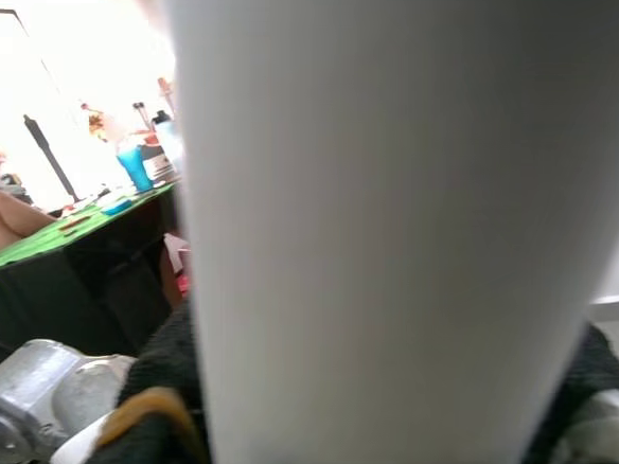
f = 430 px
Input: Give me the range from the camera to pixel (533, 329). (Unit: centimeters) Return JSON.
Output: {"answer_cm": 4.6}
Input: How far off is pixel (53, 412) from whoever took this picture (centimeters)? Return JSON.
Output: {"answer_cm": 26.8}
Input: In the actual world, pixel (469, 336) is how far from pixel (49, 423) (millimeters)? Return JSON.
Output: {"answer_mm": 304}
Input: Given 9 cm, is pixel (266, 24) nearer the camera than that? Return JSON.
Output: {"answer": true}
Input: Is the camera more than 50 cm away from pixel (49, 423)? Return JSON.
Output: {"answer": false}
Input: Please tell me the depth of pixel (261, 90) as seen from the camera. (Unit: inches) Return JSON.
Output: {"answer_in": 1.6}
